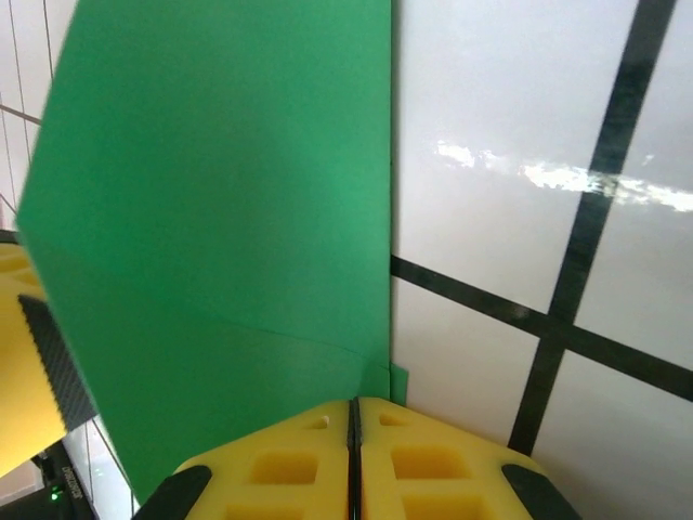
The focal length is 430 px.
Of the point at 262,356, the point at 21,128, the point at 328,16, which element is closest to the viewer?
the point at 328,16

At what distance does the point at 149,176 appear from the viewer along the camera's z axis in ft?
0.287

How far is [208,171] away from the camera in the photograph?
0.090 metres

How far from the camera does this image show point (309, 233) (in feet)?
0.295

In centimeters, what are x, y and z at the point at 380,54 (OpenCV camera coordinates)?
(0.6, -3.8, 7.6)

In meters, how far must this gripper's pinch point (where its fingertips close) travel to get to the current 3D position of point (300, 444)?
0.025

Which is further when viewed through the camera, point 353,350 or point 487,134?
point 353,350

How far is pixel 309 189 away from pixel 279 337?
0.113 ft

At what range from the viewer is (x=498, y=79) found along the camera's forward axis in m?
0.065

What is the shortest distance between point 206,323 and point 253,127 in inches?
1.75

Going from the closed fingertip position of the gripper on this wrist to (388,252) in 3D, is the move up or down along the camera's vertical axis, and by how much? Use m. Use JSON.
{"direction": "up", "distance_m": 0.037}

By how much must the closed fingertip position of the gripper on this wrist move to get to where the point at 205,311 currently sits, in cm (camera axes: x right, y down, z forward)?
(-3.4, -2.4, 0.4)

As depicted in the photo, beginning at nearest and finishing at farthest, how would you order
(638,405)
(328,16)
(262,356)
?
(638,405), (328,16), (262,356)

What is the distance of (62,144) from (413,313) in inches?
2.97

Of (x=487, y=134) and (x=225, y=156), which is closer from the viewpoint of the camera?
(x=487, y=134)

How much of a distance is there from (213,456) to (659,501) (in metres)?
0.064

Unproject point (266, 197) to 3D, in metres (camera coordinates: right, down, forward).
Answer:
(-0.017, -0.014, 0.091)

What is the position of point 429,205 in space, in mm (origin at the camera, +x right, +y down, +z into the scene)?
(15, -11, 78)

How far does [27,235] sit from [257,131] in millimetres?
49

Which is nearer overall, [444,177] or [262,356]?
[444,177]

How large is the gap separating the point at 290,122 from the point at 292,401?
62 mm

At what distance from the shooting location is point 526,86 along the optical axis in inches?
2.46

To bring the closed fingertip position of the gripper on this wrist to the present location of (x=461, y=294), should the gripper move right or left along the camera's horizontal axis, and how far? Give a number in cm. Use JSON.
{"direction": "right", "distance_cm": 1.8}

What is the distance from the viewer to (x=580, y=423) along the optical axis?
0.210ft

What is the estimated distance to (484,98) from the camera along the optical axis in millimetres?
67

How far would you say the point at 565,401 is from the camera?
0.065 meters

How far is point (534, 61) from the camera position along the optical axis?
2.41 inches
